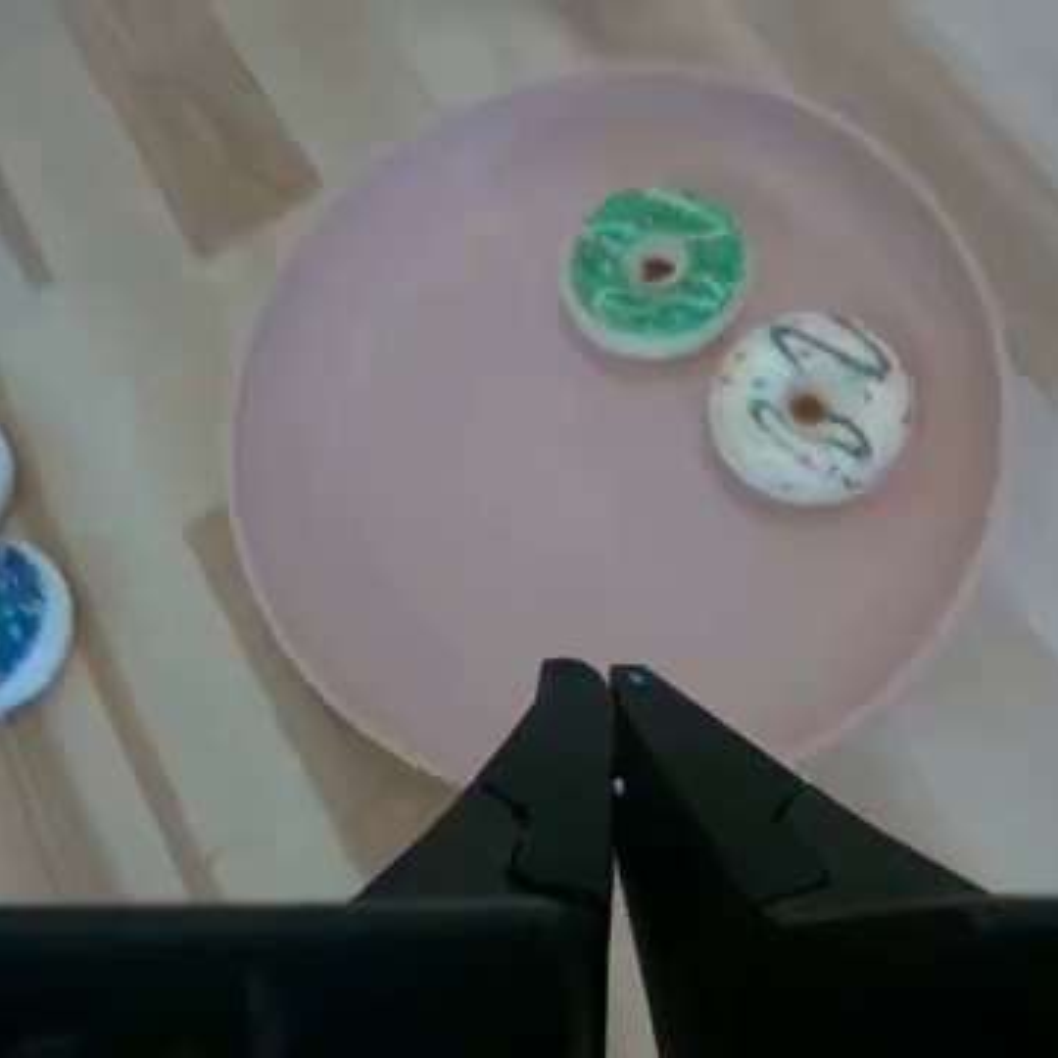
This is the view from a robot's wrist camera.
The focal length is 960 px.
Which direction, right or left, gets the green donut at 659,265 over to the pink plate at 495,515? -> left
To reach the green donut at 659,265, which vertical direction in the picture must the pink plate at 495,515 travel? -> up
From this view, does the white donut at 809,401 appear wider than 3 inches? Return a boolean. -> false
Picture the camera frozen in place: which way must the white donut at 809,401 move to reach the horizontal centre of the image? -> left
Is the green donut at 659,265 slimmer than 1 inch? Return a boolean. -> false
